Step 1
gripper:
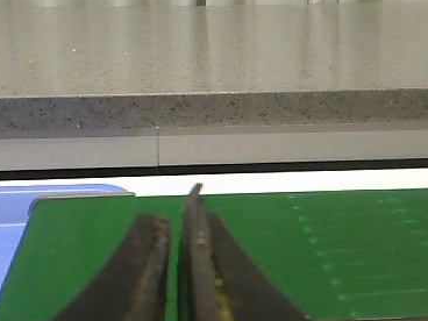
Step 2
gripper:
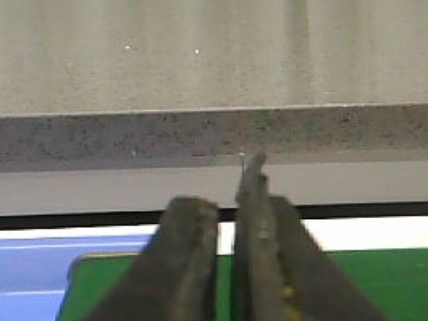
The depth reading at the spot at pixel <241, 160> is 62.8 cm.
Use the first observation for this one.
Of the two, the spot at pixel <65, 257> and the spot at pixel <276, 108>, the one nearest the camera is the spot at pixel <65, 257>.
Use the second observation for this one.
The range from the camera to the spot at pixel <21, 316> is 52.7 cm.
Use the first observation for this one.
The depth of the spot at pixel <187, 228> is 11.3 cm.
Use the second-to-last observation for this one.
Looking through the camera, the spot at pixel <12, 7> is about 114.2 cm away.
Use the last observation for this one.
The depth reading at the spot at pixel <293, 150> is 62.3 cm.
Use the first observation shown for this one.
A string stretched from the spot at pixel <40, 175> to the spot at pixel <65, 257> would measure 28.2 cm.
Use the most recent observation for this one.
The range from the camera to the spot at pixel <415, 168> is 62.7 cm.
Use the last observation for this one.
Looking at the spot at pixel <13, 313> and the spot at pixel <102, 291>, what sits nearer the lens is the spot at pixel <102, 291>.
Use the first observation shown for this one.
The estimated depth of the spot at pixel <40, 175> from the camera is 62.6 cm.
